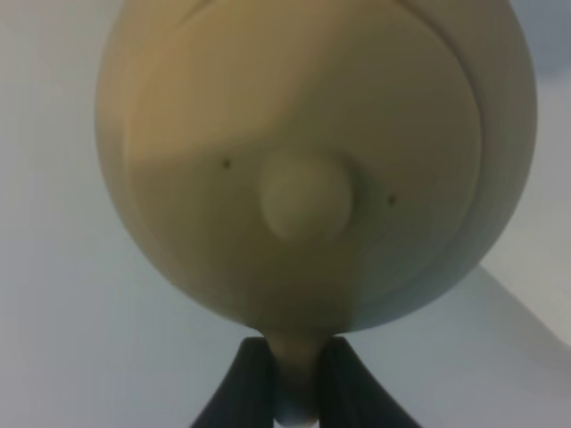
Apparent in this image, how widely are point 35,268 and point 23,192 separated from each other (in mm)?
49

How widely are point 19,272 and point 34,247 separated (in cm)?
1.8

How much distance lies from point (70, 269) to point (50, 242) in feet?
0.071

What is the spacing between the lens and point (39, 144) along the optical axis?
30.2cm

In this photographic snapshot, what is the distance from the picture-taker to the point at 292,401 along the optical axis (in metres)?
0.109

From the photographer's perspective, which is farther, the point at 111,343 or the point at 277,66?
the point at 111,343

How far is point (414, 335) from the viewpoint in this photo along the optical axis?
14.57 inches

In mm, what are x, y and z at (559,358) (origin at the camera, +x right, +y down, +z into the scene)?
(191, 102, 380)

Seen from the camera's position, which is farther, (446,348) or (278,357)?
(446,348)

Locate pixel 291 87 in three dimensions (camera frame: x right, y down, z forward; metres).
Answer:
(0.001, -0.020, 0.086)

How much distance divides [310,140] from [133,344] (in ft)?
1.007

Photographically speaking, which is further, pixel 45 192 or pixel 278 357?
pixel 45 192

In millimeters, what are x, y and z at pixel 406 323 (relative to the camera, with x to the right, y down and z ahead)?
(82, 76, 368)

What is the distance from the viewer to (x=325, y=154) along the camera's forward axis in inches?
3.54

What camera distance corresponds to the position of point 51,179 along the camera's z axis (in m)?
0.311

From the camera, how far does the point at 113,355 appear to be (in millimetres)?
360

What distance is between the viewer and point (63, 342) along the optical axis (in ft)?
1.148

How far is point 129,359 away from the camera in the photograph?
1.189 ft

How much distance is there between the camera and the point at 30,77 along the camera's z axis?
292 mm

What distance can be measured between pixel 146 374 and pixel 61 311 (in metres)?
0.071
